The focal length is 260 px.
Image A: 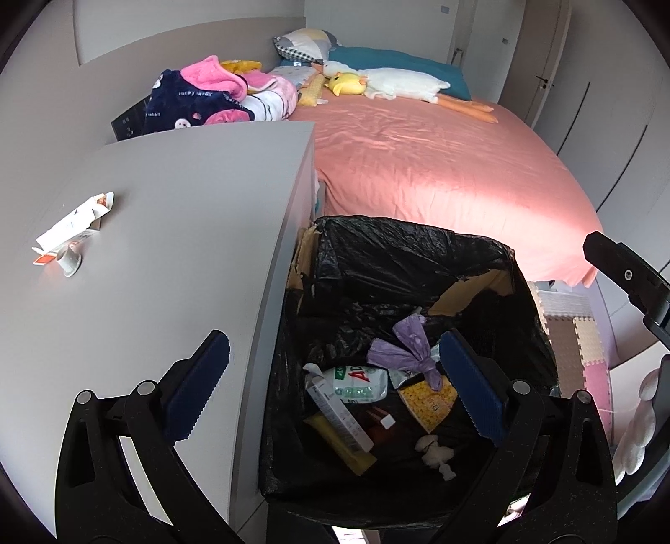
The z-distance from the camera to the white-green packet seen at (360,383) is 39.0 centimeters.
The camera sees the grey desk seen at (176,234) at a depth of 21.4 centimeters.
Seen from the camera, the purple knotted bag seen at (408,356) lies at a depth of 41.1 centimeters.
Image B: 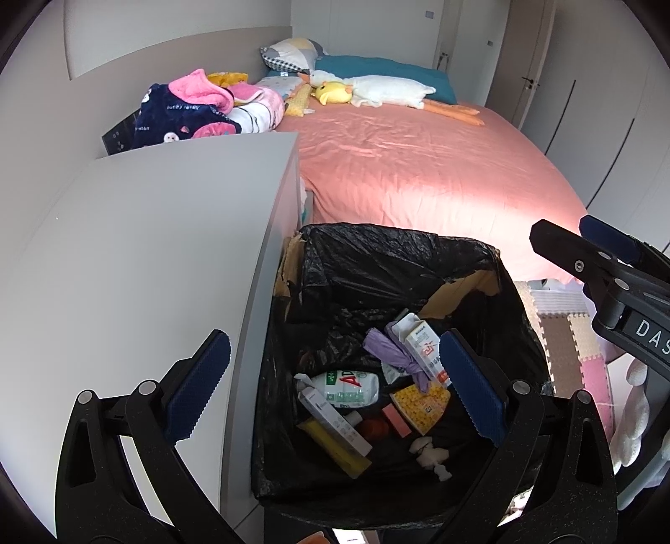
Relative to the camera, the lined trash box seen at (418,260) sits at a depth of 38.6 centimeters.
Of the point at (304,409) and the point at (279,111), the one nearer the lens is the point at (304,409).
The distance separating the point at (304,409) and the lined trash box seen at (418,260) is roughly 30.3 centimeters.
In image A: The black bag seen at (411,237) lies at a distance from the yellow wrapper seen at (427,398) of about 26.9 centimeters.
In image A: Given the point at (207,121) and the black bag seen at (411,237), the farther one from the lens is the point at (207,121).
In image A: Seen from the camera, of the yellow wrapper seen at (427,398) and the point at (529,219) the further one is the point at (529,219).
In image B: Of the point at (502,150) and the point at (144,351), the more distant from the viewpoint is the point at (502,150).
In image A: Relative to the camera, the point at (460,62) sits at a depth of 262.6 centimeters.
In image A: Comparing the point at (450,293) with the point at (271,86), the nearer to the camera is the point at (450,293).
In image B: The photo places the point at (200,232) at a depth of 23.2 centimeters.
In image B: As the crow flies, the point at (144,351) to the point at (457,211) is 91.7 centimeters.
